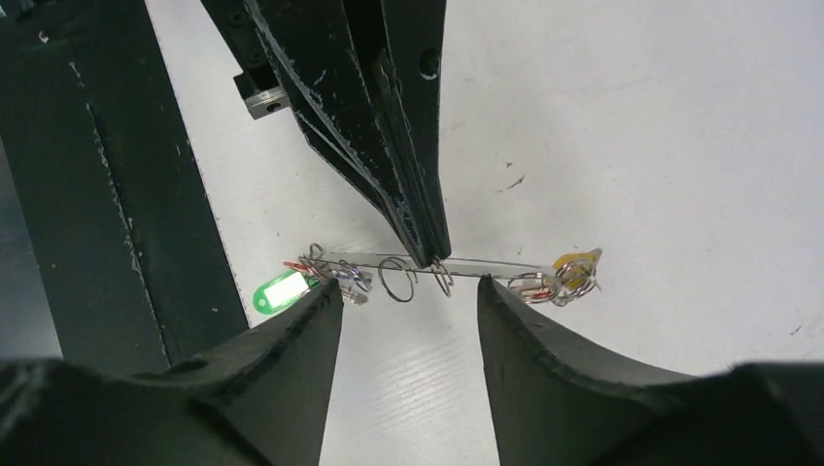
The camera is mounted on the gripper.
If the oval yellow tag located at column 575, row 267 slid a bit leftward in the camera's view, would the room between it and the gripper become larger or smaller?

smaller

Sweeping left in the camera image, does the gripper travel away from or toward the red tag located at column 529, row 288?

away from

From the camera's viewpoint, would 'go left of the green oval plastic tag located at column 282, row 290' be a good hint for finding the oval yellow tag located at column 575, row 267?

no

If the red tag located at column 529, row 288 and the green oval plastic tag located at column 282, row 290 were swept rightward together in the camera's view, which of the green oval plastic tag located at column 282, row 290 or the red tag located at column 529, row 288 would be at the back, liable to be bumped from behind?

the green oval plastic tag

